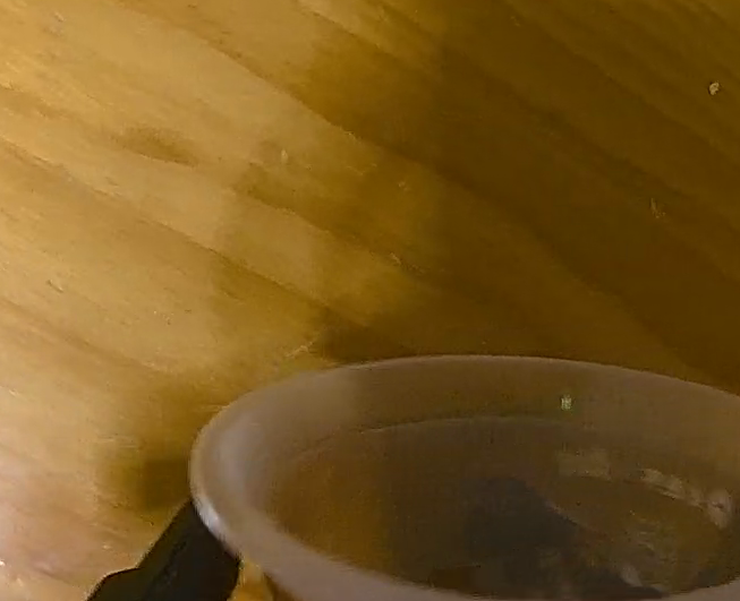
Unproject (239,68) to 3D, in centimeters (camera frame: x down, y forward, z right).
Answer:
(-4.4, 12.8, -2.6)

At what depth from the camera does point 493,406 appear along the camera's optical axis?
0.130 m

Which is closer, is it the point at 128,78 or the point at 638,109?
the point at 128,78

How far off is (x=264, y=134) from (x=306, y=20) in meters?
0.025

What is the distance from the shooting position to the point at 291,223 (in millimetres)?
130

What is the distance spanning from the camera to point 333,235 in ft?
0.433

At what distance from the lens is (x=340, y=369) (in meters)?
0.131

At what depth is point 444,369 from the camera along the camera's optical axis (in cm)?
13.2

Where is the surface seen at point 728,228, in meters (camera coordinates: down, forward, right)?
(-0.018, 0.151, 0.085)

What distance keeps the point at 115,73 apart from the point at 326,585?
10.0cm

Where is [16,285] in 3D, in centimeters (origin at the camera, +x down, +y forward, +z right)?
(-0.3, 11.9, -6.7)

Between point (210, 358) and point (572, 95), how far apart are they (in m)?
0.093

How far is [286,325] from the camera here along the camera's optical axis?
130 millimetres

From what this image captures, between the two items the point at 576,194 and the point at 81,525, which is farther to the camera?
the point at 576,194

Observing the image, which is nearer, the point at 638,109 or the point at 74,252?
the point at 74,252

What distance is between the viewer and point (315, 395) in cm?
12.6

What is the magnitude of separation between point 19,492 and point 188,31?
94mm

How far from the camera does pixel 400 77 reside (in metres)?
0.134

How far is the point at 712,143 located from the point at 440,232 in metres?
0.073

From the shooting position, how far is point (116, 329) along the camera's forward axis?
0.124m

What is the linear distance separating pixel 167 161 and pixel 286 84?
0.027m
